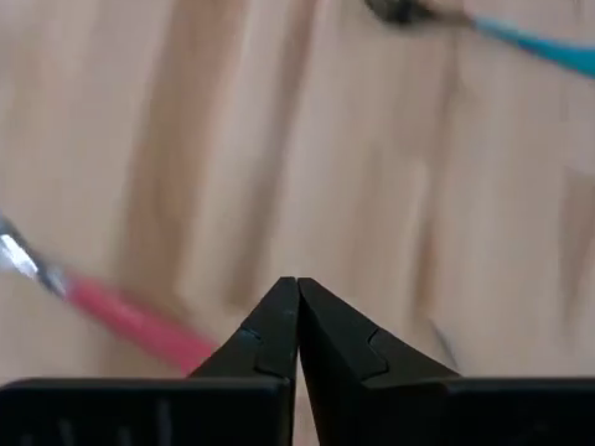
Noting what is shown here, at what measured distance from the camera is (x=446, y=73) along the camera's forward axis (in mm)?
269

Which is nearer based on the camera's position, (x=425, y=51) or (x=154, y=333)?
(x=154, y=333)

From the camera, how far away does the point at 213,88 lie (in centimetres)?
23.5

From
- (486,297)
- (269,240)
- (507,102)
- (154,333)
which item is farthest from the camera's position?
(507,102)

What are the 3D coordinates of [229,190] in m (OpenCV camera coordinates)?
(-0.039, -0.019, 0.229)

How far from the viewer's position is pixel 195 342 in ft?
0.68

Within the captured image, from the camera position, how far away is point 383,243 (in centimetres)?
24.5

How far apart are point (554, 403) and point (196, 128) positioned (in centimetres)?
22.1

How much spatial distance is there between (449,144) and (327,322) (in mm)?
217

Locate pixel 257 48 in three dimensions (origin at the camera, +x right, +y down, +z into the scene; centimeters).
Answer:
(-2.5, -10.6, 24.4)

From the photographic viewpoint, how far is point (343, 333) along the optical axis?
0.239ft

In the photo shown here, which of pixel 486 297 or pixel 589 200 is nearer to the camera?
pixel 486 297

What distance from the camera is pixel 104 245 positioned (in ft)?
0.69

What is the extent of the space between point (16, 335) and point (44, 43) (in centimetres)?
16.2

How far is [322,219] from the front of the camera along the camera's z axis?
239 millimetres

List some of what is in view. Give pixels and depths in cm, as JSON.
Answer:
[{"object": "red-handled fork", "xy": [74, 296], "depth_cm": 19.7}]

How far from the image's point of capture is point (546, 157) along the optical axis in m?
0.28

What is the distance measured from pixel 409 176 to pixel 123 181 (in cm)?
17.0
